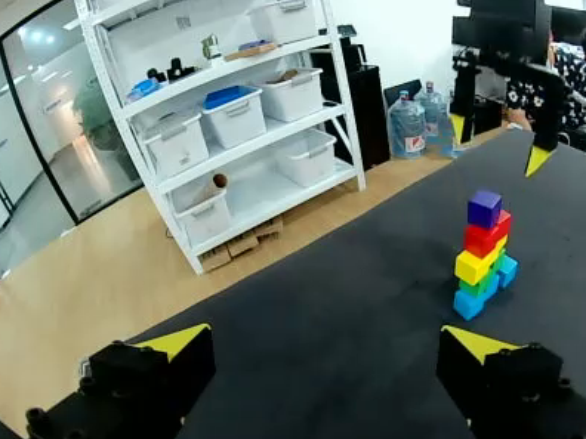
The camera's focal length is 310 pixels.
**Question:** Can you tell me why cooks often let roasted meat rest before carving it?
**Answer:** Resting helps the meat keep more of its juices when it is cut.

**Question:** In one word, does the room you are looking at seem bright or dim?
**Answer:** Bright

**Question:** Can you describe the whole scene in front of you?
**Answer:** I see a dark tabletop with a small stack of colourful blocks on the right and black and yellow grippers around the edges. Behind it, a white shelving unit holding plastic bins stands on a light brown floor. There is a glass partition to the left and some large clear water bottles near the back.

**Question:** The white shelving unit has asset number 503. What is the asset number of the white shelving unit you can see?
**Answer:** Asset number 503

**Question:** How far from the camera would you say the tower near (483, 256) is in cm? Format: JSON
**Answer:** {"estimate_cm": 29.5}

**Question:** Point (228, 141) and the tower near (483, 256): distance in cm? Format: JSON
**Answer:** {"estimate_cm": 132.9}

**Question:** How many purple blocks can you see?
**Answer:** One purple block

